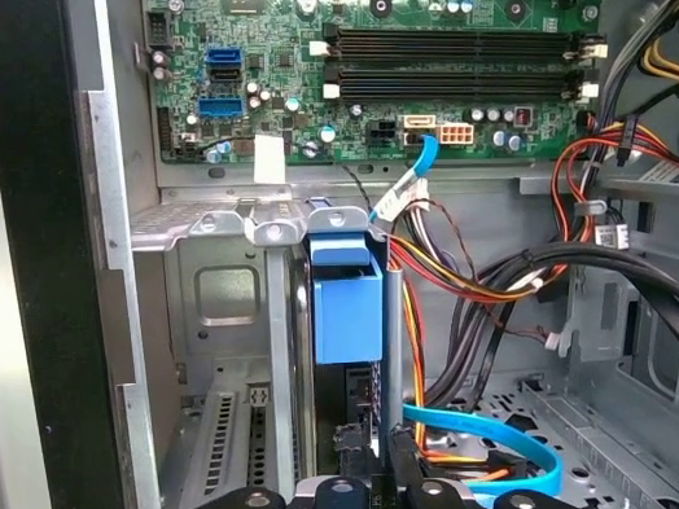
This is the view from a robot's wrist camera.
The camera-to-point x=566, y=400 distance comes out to 33.0 cm.
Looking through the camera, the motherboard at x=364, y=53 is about 27.8 cm away.
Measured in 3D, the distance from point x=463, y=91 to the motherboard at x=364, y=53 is 5.9 cm.
